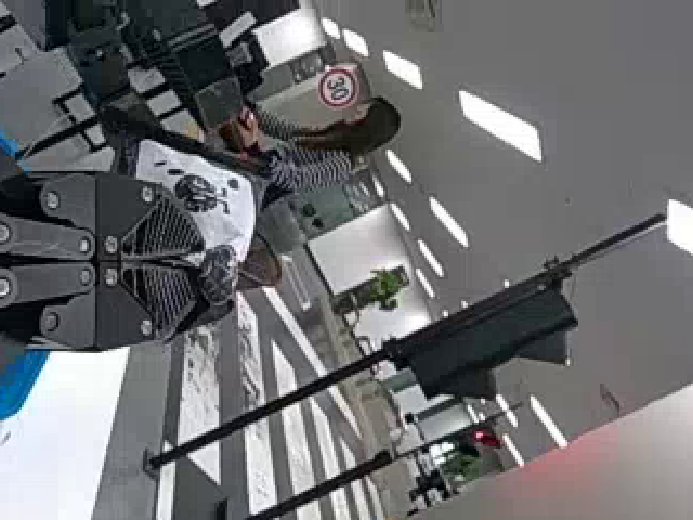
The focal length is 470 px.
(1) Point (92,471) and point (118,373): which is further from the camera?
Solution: Point (118,373).
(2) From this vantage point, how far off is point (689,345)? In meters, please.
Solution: Roughly 2.81 m.
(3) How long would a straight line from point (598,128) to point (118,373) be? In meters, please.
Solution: Roughly 2.95 m.
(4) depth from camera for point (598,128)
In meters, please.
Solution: Roughly 2.79 m.
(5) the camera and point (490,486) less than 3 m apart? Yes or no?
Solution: Yes.
